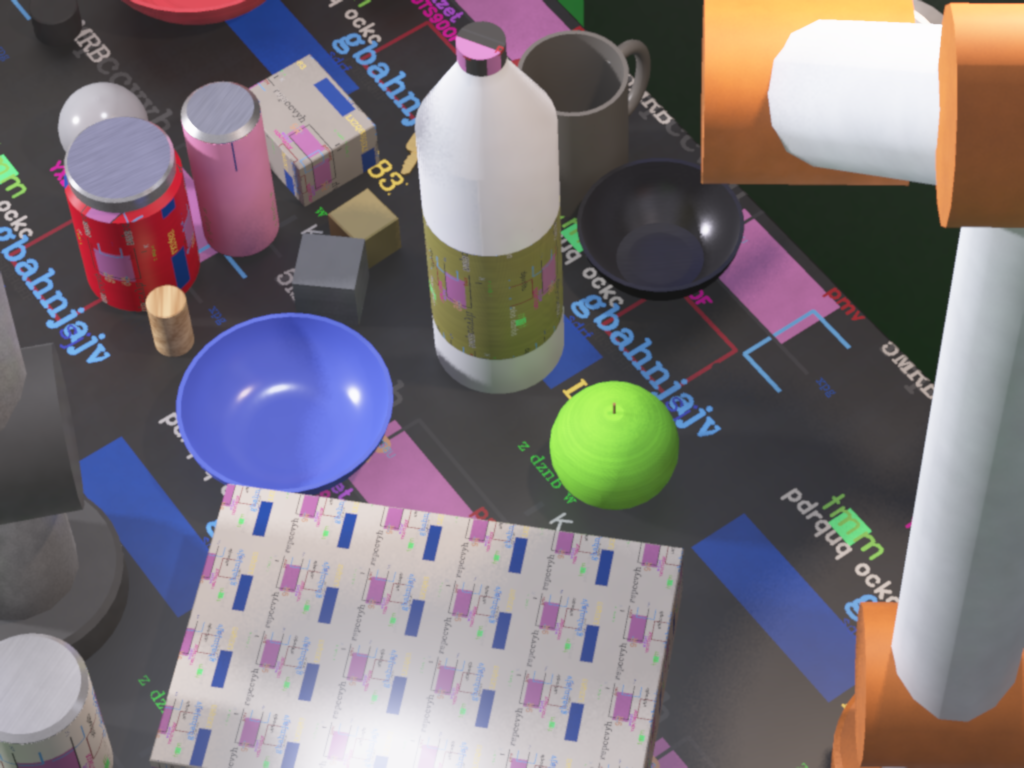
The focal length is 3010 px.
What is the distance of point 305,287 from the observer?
2030mm

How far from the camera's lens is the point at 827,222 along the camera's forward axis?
8.322 ft

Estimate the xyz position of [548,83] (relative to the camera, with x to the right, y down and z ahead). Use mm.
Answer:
(25, -209, 2091)

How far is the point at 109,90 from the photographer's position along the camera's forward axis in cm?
210.5

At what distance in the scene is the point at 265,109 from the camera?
6.935ft

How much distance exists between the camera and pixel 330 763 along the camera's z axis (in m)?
1.809

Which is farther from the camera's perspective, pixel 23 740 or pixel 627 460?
pixel 627 460

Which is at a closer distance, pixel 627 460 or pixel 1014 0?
pixel 627 460

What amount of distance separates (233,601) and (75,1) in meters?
0.547

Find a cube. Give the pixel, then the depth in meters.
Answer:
[367, 225], 2.064 meters

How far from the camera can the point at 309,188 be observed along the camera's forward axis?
2106 millimetres

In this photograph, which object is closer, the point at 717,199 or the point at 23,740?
the point at 23,740

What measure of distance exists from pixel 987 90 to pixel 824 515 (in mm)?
760

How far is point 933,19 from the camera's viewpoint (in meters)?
1.633

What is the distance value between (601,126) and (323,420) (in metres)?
0.273

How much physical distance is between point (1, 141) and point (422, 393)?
1.249ft

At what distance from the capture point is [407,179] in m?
2.130

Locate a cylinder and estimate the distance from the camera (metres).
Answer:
(170, 321), 2.016 metres

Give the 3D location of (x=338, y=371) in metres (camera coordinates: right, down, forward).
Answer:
(-0.117, -0.008, 2.021)
